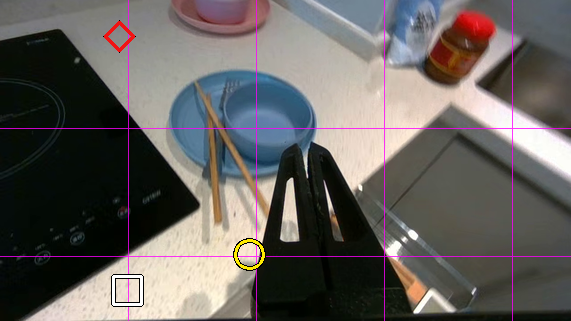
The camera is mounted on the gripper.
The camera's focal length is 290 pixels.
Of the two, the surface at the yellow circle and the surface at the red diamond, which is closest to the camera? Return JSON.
{"answer": "surface at the yellow circle"}
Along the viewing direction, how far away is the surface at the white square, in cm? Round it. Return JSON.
{"answer_cm": 28}
